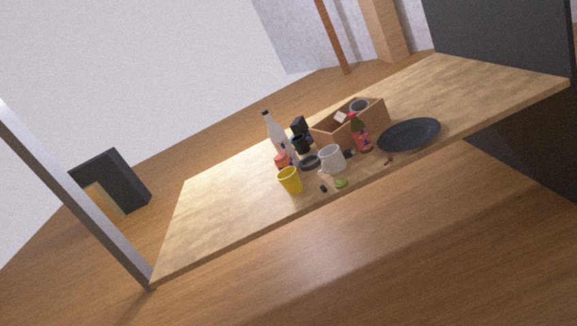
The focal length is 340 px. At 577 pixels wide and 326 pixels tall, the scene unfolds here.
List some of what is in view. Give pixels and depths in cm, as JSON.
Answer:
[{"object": "cap", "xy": [341, 183], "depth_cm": 126.9}, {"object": "mug", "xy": [333, 160], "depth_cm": 134.6}, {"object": "bottle", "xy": [360, 134], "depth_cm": 135.4}, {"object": "box", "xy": [299, 125], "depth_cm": 175.8}]

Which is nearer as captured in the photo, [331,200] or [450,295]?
[331,200]

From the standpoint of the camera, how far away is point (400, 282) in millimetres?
1549

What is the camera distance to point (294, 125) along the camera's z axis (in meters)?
1.746

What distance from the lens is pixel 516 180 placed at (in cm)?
173.5

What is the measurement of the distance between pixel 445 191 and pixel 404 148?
804mm

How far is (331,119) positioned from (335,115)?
40mm

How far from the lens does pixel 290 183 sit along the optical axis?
134.2 cm

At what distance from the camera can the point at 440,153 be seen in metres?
2.216

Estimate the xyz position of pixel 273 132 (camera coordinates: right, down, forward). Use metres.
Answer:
(-0.065, -0.138, 1.509)

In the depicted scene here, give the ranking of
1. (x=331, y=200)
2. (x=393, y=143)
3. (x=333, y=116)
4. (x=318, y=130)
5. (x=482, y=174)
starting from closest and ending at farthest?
(x=331, y=200) < (x=393, y=143) < (x=318, y=130) < (x=333, y=116) < (x=482, y=174)

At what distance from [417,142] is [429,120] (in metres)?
0.140

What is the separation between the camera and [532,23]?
1225 millimetres

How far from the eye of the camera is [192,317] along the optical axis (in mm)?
1991

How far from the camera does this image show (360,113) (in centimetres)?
145.3

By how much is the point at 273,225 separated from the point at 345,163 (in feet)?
1.268

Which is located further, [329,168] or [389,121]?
[389,121]

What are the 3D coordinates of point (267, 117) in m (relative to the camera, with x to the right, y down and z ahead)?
(-0.091, -0.200, 1.496)
